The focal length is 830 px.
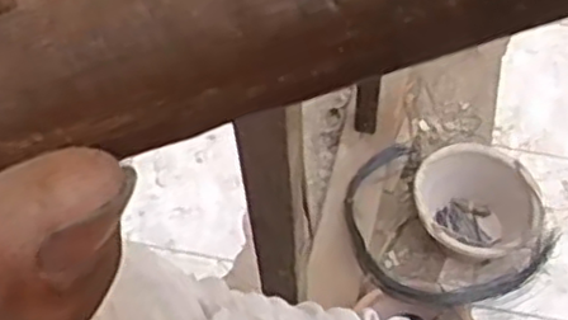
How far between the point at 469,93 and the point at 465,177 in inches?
10.58

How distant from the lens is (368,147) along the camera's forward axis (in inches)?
69.04

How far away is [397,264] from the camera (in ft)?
5.691

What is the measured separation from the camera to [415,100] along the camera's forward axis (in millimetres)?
1880

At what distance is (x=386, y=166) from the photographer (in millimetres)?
1806

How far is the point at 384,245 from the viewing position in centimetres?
174.7

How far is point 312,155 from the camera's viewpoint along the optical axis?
1859 millimetres

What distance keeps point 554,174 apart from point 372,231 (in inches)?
17.50

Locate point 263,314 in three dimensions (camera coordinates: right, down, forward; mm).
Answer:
(-8, 61, 329)

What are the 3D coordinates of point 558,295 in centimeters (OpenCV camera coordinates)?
(56.6, 27.9, 165.1)

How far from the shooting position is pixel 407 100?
1.872 metres

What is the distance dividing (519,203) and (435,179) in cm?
18.7

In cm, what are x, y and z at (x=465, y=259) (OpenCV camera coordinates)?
(37.4, 20.5, 166.5)

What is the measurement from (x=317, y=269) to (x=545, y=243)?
1.571ft

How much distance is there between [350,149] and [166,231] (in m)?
0.436

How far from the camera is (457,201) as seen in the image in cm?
173.9

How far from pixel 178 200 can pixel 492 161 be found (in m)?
0.677

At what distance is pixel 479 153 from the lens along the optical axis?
5.493ft
